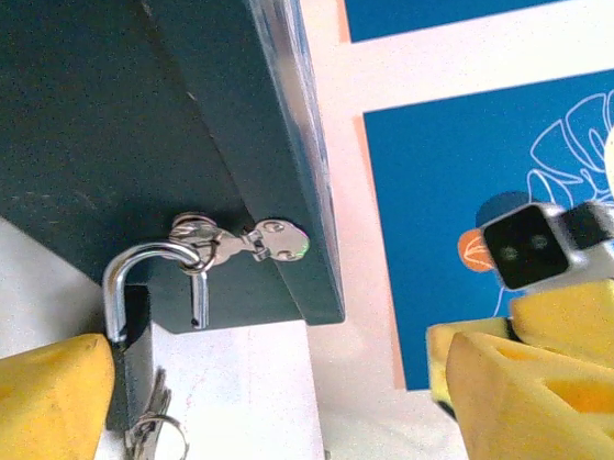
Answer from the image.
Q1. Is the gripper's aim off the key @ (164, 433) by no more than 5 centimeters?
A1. no

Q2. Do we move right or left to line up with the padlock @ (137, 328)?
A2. left

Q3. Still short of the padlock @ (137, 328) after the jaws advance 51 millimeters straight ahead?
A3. no

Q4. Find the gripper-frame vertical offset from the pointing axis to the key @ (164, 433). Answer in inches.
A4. down by 3.3 inches

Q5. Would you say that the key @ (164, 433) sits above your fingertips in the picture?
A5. no

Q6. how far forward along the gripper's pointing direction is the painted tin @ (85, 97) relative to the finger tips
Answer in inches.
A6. 0.3 inches

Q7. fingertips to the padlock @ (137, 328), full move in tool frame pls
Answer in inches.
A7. left by 1.6 inches, then down by 0.8 inches, then forward by 1.1 inches

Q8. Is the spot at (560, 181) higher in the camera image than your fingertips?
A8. yes

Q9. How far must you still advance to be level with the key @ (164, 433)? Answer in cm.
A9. 3.8 centimeters

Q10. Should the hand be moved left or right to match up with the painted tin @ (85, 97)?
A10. left

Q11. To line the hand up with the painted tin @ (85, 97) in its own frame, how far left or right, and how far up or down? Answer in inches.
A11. left by 1.4 inches, then up by 2.1 inches

